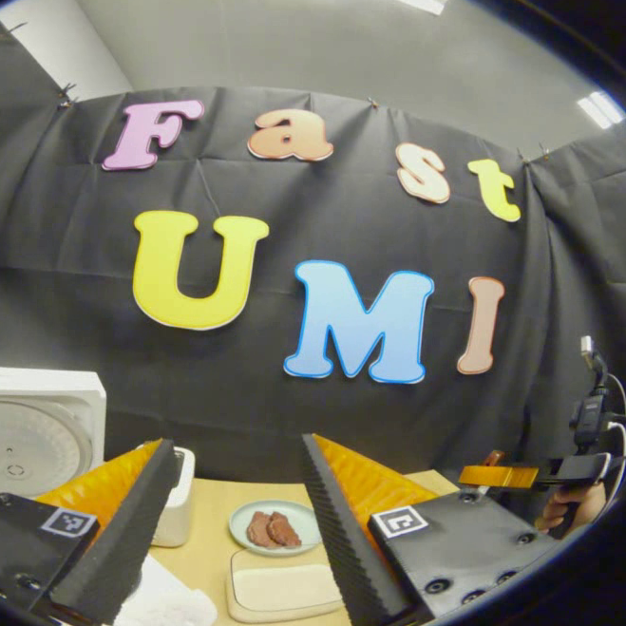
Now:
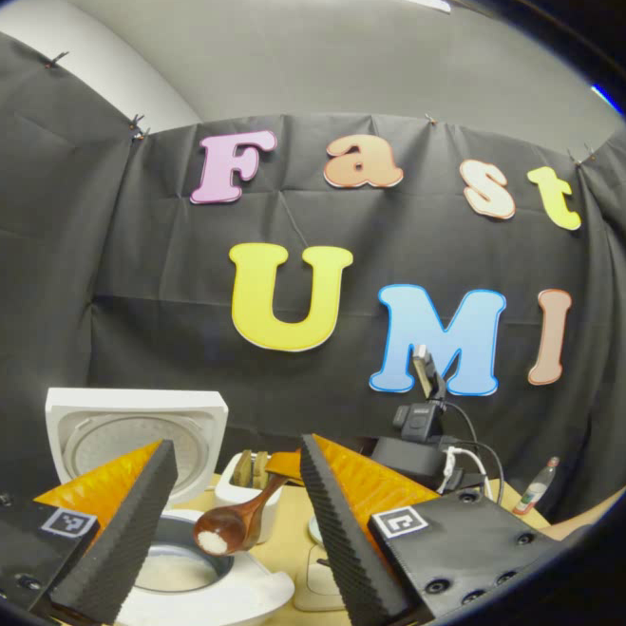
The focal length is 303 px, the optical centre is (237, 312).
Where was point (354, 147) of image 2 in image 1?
[285, 121]
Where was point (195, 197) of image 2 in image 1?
[107, 163]
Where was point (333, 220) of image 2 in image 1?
[252, 191]
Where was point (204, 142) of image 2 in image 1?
[128, 109]
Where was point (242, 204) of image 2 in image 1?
[156, 171]
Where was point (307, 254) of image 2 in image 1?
[218, 223]
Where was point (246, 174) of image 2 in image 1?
[165, 141]
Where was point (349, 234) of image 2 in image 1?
[267, 206]
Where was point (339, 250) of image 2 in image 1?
[254, 221]
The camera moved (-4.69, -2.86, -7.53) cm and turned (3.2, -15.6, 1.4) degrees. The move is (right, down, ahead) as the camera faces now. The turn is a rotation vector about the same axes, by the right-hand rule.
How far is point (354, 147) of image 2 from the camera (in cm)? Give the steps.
In image 1: (285, 121)
Lens distortion: too large to triangulate
Estimated depth ≈ 84.5 cm
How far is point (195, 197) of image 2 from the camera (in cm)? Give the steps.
In image 1: (107, 163)
Lens distortion: too large to triangulate
Estimated depth ≈ 100.6 cm
